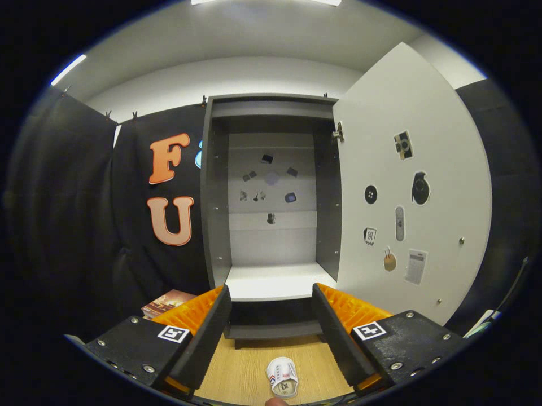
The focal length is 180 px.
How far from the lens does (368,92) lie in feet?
0.874

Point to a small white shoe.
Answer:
(283, 378)

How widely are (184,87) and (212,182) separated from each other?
1.060m

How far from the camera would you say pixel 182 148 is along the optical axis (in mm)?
840

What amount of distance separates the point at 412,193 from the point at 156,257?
43.41 inches

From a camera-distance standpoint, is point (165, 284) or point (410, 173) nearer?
point (410, 173)

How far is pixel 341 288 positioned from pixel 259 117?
586 mm

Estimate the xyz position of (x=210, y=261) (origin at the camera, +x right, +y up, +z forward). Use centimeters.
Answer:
(-14.8, -16.3, 41.1)

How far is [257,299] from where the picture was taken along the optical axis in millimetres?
435

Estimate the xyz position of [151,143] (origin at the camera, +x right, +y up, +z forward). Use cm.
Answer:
(-66.7, 39.1, 83.2)

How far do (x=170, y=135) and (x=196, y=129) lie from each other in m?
0.160

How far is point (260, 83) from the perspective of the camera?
3.199 ft

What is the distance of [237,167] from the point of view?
0.727 m

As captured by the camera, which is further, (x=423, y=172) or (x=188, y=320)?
(x=423, y=172)

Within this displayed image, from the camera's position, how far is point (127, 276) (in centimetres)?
75.0

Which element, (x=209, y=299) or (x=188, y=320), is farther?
(x=209, y=299)

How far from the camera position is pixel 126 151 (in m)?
0.819

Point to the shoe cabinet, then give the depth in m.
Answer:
(271, 192), 0.732 m

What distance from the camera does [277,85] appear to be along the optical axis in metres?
0.986
